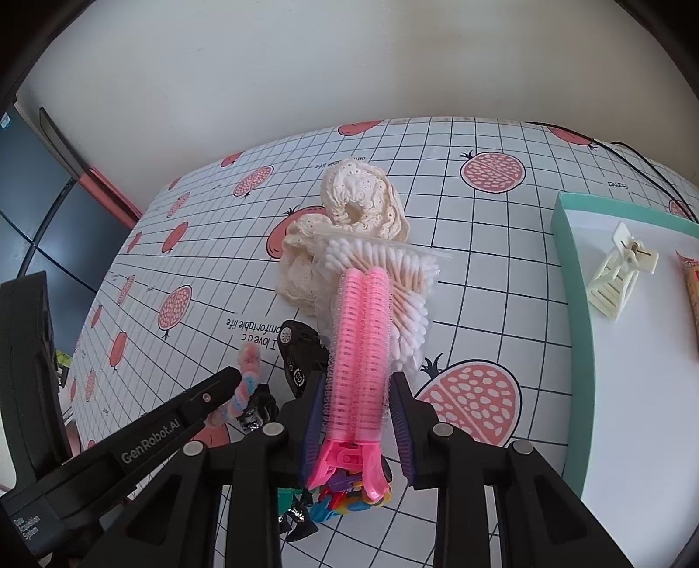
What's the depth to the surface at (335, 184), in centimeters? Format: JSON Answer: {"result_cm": 18.0}
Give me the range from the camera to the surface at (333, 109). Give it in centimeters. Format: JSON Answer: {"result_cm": 37.4}
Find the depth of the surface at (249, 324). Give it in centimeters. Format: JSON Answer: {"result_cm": 21.6}
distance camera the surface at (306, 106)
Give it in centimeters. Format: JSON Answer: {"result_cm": 38.2}
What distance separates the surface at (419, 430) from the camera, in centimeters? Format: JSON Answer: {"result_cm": 7.8}
